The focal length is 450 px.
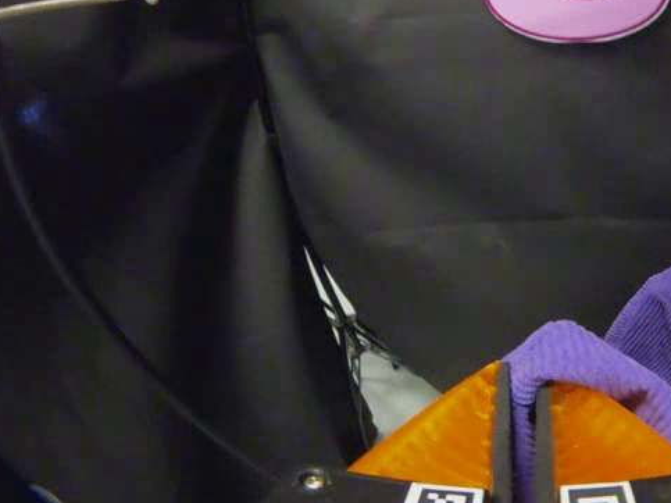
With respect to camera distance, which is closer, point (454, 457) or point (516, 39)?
point (454, 457)

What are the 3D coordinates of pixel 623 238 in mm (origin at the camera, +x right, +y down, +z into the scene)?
(423, -9, 561)

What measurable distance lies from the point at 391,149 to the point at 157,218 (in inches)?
14.48

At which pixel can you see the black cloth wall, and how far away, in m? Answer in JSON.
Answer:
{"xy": [607, 132], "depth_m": 0.479}

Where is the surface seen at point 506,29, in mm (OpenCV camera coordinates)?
(200, -319, 464)

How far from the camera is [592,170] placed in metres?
0.520

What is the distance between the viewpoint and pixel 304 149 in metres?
0.720

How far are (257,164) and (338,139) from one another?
15.3 cm

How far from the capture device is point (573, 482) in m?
0.077

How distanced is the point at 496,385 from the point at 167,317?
0.582m

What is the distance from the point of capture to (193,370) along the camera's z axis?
2.172ft

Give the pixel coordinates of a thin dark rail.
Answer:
[0, 117]

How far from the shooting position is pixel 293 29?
603 millimetres

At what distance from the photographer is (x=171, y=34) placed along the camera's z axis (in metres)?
0.506

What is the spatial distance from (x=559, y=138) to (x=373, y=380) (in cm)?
93.2

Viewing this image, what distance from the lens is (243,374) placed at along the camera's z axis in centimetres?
75.9

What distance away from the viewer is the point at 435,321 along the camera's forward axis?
33.13 inches

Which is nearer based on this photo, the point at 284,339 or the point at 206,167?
the point at 206,167

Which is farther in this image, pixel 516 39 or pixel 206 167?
pixel 206 167
